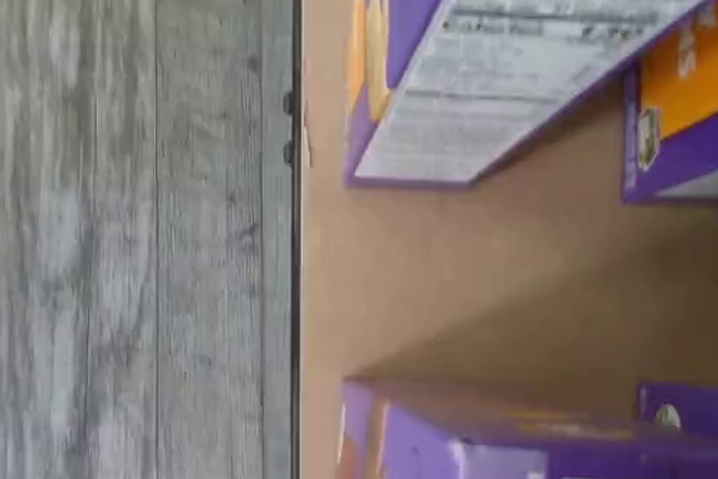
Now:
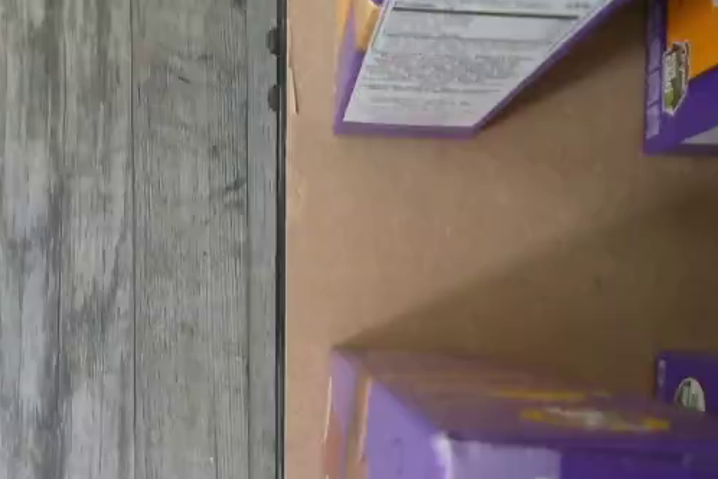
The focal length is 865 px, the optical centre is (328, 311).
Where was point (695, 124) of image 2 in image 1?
[667, 179]
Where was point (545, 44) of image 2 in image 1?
[531, 119]
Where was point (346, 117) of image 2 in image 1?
[357, 172]
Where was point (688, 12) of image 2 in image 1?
[659, 80]
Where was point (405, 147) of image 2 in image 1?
[409, 198]
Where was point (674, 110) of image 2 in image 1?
[648, 166]
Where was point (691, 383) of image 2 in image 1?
[668, 407]
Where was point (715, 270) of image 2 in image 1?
[689, 308]
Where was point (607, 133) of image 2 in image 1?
[590, 185]
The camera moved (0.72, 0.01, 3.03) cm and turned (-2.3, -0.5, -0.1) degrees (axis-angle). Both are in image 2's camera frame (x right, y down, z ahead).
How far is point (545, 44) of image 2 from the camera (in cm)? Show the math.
Same point in image 1: (531, 119)
Lens distortion: small
Without the rotation = (531, 119) rotated by (2.3, 0.5, 0.1) degrees = (541, 82)
Parallax in y = 82 - 44 = 38 px
Pixels from centre = 82 - 311 = -229 px
Depth = (focal length * move down - pixels from centre * move ahead) / parallax = (865 * 0.01 - (-229) * 3.03) / 38 = (8.65 - (-693.87)) / 38 = 702.52 / 38 = 18.5 cm
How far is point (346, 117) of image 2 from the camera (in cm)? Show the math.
Same point in image 1: (357, 172)
Lens distortion: small
Without the rotation = (357, 172) rotated by (2.3, 0.5, 0.1) degrees = (365, 136)
Parallax in x = 365 - 346 = 19 px
Pixels from centre = 365 - 328 = 37 px
Depth = (focal length * move right - pixels from centre * move ahead) / parallax = (865 * 0.72 - 37 * 3.03) / 19 = (622.8 - 112.11) / 19 = 510.69 / 19 = 26.9 cm
